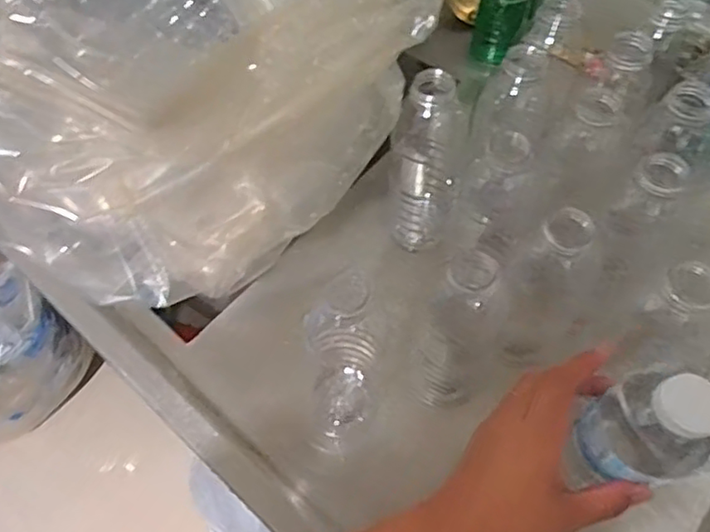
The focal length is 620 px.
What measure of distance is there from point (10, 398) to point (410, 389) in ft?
3.147

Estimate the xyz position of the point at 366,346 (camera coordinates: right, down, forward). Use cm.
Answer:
(0.8, 6.5, 51.6)

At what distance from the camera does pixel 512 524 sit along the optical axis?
38.5 centimetres

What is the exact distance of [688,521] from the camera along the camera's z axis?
1.654 feet

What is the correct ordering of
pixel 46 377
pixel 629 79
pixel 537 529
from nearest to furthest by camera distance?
pixel 537 529
pixel 629 79
pixel 46 377

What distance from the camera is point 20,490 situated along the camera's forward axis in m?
1.659

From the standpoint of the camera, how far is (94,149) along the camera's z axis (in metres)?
0.369

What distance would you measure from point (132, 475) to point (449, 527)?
1.634 metres

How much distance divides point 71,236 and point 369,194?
12.76 inches

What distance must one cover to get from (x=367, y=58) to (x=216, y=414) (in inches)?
13.09

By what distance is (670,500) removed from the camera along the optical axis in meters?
0.516

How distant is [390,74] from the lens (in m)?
0.432

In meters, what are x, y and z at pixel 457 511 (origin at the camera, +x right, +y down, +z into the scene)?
(0.060, 0.146, 0.385)

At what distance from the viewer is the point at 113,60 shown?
0.341 meters

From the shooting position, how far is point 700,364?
476 millimetres

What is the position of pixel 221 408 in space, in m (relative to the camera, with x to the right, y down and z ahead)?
(-0.119, 0.125, 0.549)

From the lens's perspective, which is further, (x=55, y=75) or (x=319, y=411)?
(x=319, y=411)

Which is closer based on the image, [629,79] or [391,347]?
[629,79]

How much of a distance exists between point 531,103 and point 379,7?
152 millimetres

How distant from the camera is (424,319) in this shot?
1.746 ft

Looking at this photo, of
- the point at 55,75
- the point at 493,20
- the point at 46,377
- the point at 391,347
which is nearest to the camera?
the point at 55,75

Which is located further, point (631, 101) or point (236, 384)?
point (236, 384)

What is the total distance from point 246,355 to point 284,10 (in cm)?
31.2
